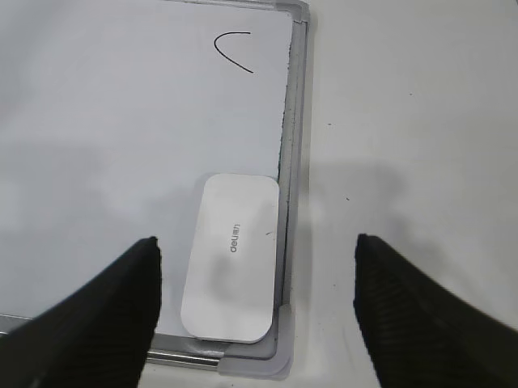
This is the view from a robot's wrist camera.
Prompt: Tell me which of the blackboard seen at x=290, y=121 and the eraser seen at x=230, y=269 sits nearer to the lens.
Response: That's the eraser.

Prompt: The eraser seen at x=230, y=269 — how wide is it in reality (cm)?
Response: Approximately 6.1 centimetres.

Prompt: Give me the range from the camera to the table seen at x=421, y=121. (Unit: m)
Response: Estimated at 0.420 metres.

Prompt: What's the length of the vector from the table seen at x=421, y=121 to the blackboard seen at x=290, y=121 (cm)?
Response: Roughly 13.9 centimetres.

